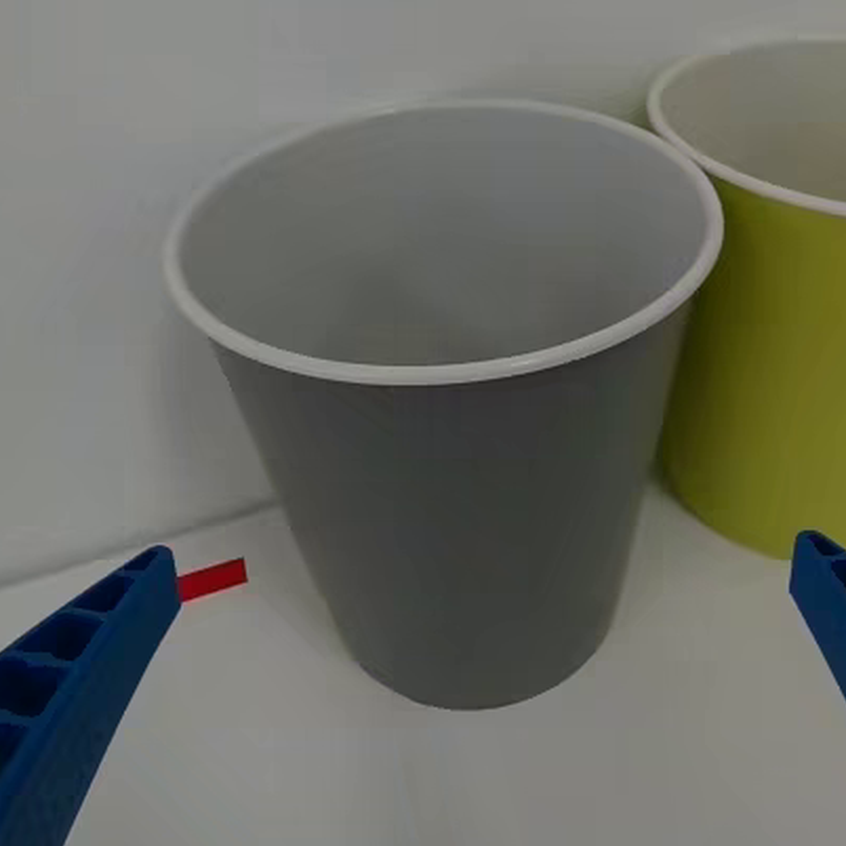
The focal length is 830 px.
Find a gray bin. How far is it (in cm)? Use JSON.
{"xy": [461, 381], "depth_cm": 23.8}
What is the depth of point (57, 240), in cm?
37.2
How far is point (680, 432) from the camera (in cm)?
45.5
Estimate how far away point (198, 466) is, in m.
0.465
